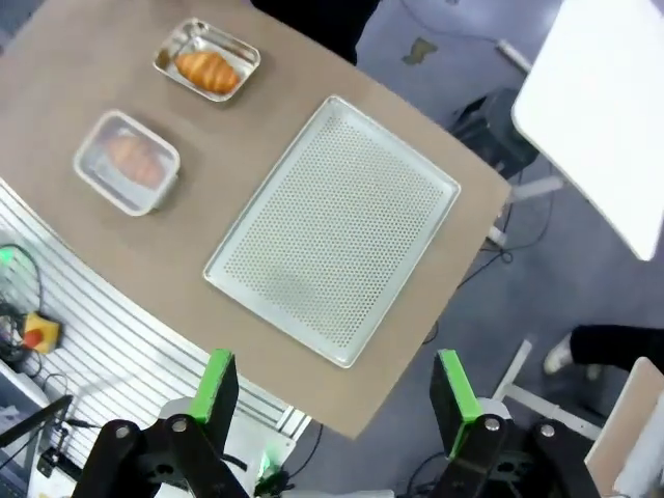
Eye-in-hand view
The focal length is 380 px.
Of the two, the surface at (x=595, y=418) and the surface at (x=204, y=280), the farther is the surface at (x=595, y=418).
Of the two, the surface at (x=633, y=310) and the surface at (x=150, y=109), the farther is the surface at (x=633, y=310).
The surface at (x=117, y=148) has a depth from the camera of 60.5 cm.
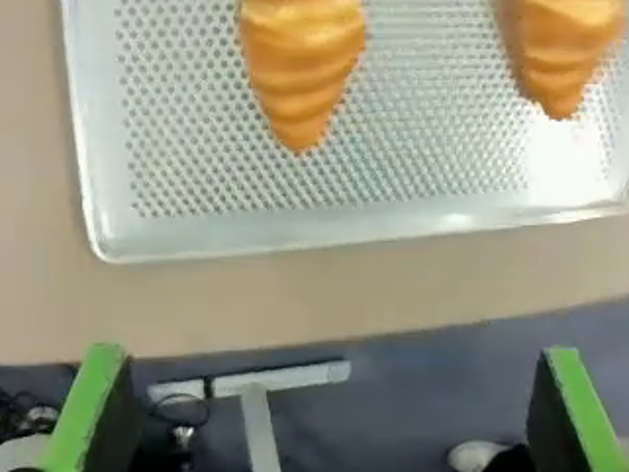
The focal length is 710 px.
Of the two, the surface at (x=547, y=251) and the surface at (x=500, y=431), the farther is the surface at (x=500, y=431).
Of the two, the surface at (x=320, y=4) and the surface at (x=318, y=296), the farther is the surface at (x=318, y=296).
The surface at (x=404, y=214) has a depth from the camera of 48.9 cm.
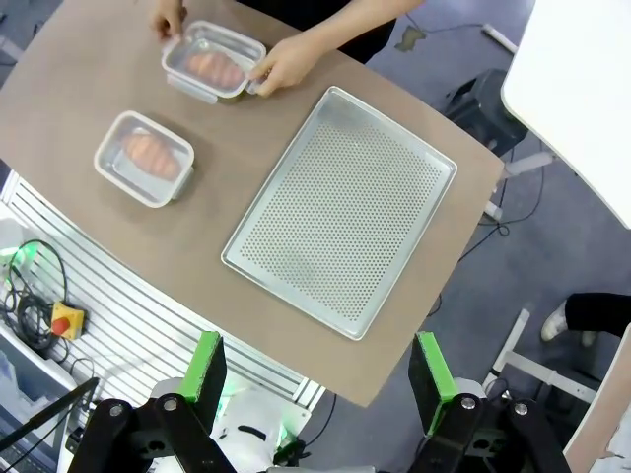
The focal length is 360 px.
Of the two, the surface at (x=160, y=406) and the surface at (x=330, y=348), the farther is the surface at (x=330, y=348).
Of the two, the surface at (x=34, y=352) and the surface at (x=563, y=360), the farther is the surface at (x=563, y=360).
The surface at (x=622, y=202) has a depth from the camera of 73.6 cm.
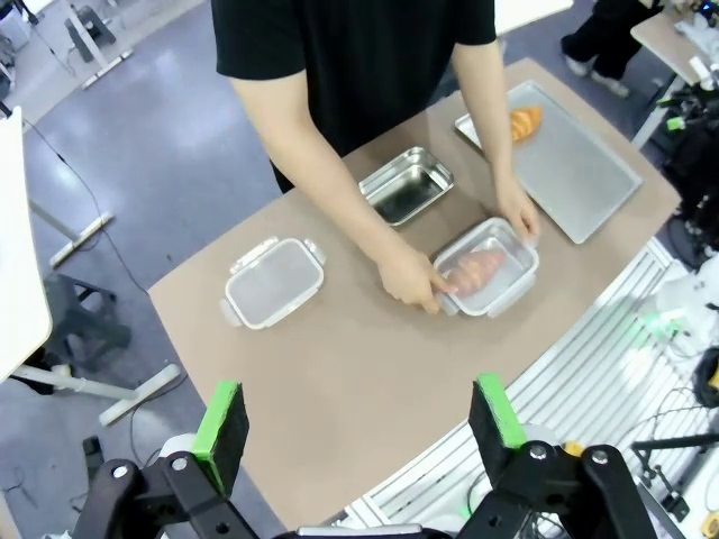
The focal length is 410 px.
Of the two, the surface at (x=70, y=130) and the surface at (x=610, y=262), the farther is the surface at (x=70, y=130).
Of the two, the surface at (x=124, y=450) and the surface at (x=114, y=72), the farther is the surface at (x=114, y=72).
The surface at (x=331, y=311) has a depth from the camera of 77.8 cm.
